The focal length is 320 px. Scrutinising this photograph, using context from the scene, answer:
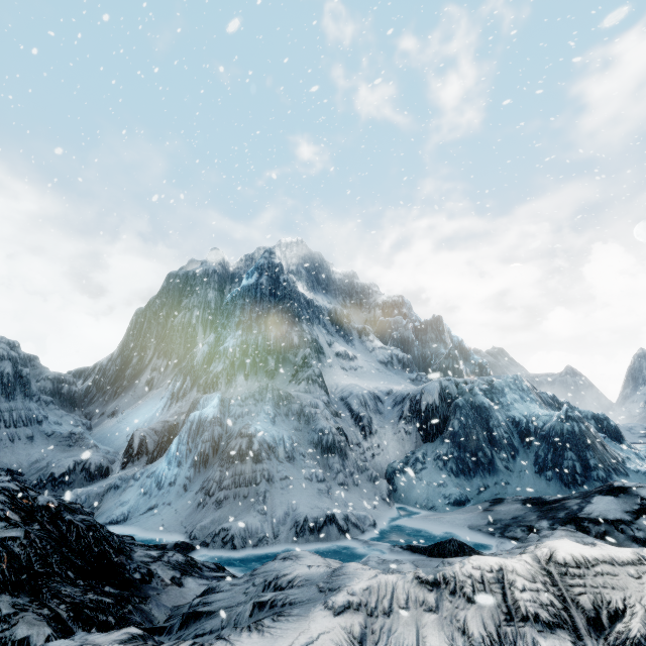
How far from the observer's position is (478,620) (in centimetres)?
263

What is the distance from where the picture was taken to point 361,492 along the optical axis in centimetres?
1193

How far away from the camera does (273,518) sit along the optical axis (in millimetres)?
8797

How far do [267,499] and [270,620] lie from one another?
23.4 feet

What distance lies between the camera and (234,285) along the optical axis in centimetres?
4028

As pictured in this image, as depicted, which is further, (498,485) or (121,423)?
(121,423)

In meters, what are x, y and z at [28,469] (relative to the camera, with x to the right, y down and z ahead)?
(-14.18, 7.08, 15.57)

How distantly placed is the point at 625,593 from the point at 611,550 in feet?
1.76

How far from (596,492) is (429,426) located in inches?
264

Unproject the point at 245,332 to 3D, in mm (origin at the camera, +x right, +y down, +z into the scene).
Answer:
(-5988, 744, 25047)

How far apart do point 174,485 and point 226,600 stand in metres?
8.67

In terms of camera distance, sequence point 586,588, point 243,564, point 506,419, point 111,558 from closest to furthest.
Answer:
point 586,588 → point 111,558 → point 243,564 → point 506,419

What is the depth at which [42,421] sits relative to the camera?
19.2 m

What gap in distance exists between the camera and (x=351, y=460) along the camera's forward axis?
13.0 metres

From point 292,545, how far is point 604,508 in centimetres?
779

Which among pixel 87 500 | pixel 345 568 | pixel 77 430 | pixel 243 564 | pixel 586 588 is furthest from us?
pixel 77 430

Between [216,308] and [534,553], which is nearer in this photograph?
[534,553]

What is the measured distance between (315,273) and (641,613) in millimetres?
42840

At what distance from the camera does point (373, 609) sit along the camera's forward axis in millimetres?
2898

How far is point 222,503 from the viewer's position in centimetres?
959

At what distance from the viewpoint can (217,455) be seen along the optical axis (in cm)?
1188

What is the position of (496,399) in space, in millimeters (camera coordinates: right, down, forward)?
(8366, 3683, 15609)

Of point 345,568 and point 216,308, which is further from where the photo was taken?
point 216,308
